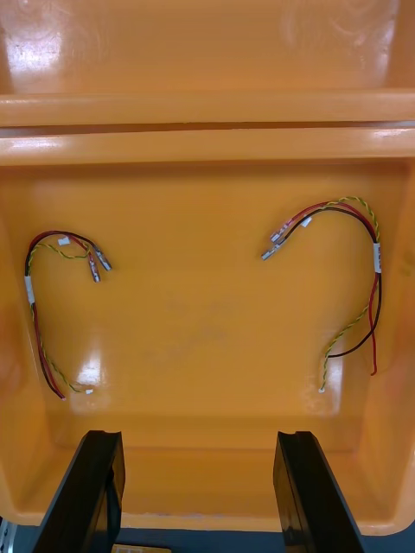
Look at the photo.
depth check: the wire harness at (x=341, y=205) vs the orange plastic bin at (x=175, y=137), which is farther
The wire harness is more distant.
